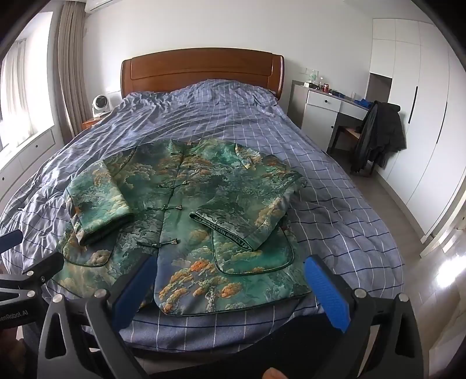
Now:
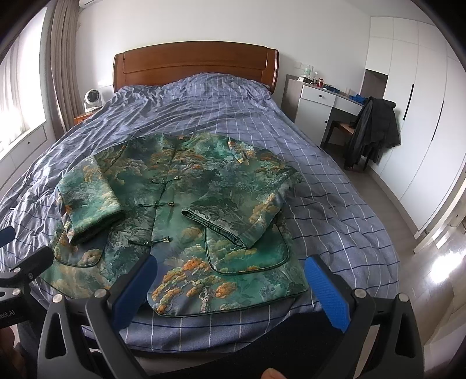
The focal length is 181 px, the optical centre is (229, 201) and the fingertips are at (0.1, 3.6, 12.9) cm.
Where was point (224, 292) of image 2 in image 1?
[229, 293]
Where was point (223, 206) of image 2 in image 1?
[230, 210]
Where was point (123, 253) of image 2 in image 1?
[132, 254]
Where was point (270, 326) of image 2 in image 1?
[274, 327]
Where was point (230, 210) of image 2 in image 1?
[236, 214]
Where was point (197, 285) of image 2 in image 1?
[203, 286]
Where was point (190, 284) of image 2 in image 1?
[196, 284]
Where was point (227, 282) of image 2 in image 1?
[232, 282]
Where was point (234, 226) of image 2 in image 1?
[241, 229]
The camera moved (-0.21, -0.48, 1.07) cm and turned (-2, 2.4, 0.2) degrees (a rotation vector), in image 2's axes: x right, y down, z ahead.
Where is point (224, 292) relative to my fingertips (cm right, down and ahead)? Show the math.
Same point in image 1: (229, 293)
Lens distortion: small
Corrected for the turn = (229, 293) rotated by (2, -2.4, -0.2) degrees = (222, 285)
Shift in y = 285 - 292 = -7 px, too small to triangulate
Estimated depth ≈ 23.6 cm
Right of the camera ≈ -0.8 cm
Down from the camera ≈ 13.2 cm
Offset = (right, down, depth) - fingertips = (-0.8, 13.2, 23.6) - (0.1, 3.6, 12.9) = (-0.9, 9.6, 10.7) cm
Is that point where the fingertips would close? no
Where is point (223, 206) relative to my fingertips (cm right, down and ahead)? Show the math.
Same point in image 1: (230, 210)
Lens distortion: small
Corrected for the turn = (230, 210) rotated by (2, -2.4, -0.2) degrees = (222, 204)
Shift in y = 204 - 206 = -2 px, too small to triangulate
Estimated depth ≈ 33.9 cm
Right of the camera = (x - centre x) × depth / focal length = (223 - 229) × 33.9 / 181 = -1.1 cm
Down from the camera = (y - centre y) × depth / focal length = (206 - 201) × 33.9 / 181 = 0.9 cm
Offset = (right, down, depth) - fingertips = (-1.1, 0.9, 33.9) - (0.1, 3.6, 12.9) = (-1.2, -2.7, 21.0) cm
Is that point where the fingertips would close? no
